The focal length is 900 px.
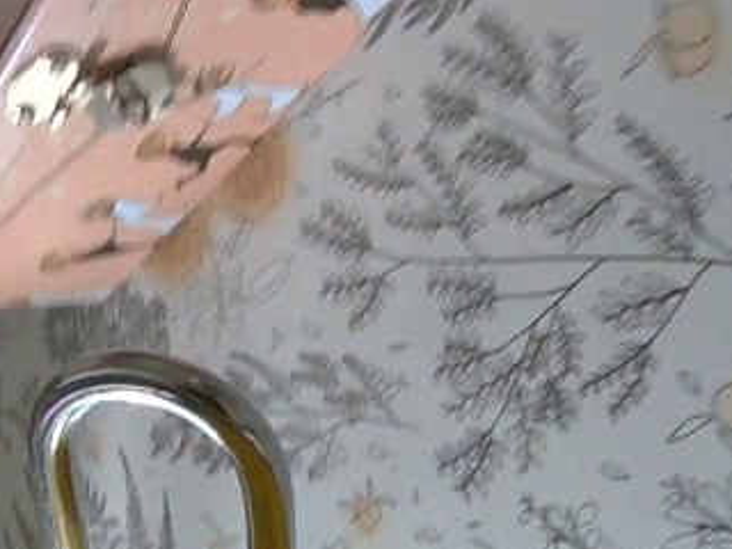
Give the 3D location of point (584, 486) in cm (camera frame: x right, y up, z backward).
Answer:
(4.4, -4.3, -18.6)

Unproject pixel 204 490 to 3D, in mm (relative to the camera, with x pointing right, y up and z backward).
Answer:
(-50, -66, -268)

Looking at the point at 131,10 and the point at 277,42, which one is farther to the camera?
the point at 277,42

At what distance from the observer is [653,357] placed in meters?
0.177

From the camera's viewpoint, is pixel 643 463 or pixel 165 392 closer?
pixel 165 392

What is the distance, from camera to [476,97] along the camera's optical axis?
0.658 ft

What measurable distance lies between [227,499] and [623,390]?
130 millimetres

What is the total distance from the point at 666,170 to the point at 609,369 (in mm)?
40

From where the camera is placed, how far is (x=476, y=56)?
20.0 cm

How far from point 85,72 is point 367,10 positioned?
0.068m

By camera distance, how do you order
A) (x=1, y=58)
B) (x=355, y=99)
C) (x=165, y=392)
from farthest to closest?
1. (x=355, y=99)
2. (x=1, y=58)
3. (x=165, y=392)

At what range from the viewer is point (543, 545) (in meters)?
0.193

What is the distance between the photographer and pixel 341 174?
0.228 meters

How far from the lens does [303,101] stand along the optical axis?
236mm

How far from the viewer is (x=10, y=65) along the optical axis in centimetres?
17.1

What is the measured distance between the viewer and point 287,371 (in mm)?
243

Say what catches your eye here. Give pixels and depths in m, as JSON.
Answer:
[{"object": "padlock", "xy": [161, 374], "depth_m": 0.080}]

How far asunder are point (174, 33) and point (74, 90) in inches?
0.95
